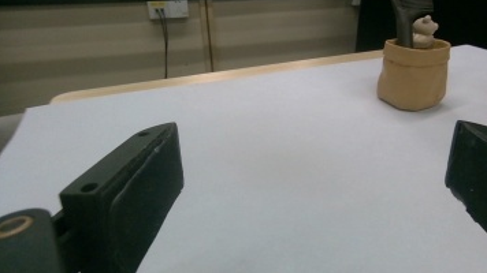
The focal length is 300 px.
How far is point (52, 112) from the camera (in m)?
0.348
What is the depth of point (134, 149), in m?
0.075
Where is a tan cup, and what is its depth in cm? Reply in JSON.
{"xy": [412, 81], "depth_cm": 34.7}
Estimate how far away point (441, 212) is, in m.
0.222
